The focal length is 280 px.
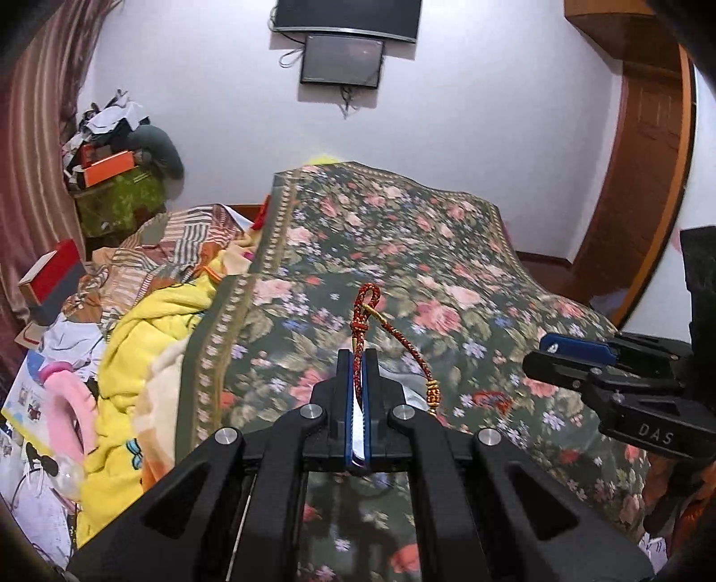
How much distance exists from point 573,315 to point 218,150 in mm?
1665

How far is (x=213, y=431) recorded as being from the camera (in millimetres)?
204

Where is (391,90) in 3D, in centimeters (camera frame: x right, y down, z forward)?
(16.8, -104.4, 117.0)

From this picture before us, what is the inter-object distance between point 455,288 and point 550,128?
5.915 feet

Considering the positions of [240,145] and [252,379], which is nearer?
[252,379]

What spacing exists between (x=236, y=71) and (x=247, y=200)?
780 mm

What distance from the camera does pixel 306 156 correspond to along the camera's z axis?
136.2 centimetres

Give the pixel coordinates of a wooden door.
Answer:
(640, 178)

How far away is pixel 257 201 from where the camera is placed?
1.48m

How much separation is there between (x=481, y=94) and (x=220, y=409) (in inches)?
69.59

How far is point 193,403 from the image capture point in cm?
22.0

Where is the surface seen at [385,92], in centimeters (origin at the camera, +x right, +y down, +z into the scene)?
(13.5, -102.9, 117.9)

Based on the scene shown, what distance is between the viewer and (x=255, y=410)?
21.3cm

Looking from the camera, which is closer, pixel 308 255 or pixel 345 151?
pixel 308 255

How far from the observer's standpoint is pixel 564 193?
5.122 ft

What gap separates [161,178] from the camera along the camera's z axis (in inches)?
48.56

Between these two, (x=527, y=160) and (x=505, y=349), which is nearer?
(x=505, y=349)

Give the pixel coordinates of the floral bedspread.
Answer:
(447,268)

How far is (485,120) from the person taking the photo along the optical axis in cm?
127.4
